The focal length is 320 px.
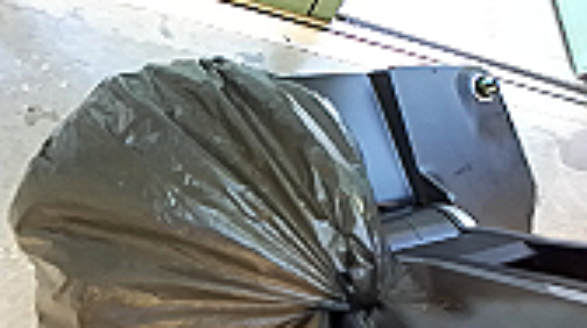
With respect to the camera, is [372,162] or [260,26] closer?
[372,162]

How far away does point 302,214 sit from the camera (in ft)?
0.446

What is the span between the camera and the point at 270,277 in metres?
0.127

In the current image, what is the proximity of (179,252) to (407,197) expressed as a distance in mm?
466

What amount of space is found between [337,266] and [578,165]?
136.1 centimetres

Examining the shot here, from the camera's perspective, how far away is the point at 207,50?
0.774m

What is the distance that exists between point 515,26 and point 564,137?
425 millimetres

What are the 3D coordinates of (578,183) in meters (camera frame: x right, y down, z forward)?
(0.971, 0.065, 1.078)

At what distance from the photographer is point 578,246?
276 millimetres

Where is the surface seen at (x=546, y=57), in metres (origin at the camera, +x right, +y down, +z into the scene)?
(0.908, -0.383, 1.133)

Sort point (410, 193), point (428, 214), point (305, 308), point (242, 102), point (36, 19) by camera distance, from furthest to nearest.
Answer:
point (36, 19)
point (410, 193)
point (428, 214)
point (242, 102)
point (305, 308)

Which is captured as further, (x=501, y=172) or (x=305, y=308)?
(x=501, y=172)

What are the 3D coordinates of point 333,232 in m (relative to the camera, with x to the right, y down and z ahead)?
(0.017, 0.029, 0.137)

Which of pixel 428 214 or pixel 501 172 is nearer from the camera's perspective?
pixel 428 214

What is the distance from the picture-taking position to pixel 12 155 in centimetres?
61.9

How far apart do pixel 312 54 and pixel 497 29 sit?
706 mm

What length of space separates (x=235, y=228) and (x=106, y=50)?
0.756 m

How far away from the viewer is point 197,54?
2.518ft

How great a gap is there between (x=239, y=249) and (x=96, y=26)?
803mm

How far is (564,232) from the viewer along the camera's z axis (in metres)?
1.047

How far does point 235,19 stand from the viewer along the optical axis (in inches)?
31.83

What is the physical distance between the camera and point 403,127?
1.808ft

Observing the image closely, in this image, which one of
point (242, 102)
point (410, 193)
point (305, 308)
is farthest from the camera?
point (410, 193)
